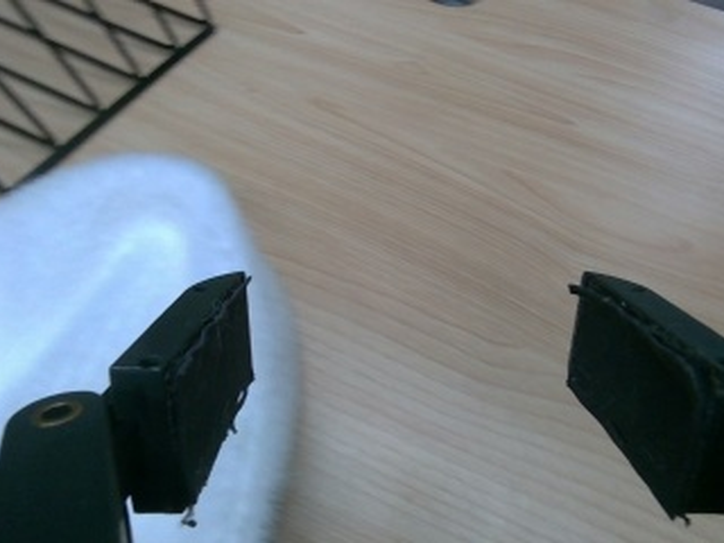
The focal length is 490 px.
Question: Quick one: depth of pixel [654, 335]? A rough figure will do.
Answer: 3 in

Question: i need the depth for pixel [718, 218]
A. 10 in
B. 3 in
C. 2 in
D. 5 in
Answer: A. 10 in

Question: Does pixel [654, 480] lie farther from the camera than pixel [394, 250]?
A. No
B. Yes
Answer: A. No

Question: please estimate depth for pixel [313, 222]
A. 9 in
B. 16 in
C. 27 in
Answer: A. 9 in

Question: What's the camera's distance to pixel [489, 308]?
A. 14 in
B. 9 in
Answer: B. 9 in

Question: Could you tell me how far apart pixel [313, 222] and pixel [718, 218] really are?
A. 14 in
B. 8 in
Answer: B. 8 in

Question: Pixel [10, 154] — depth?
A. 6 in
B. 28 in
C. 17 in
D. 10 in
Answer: D. 10 in

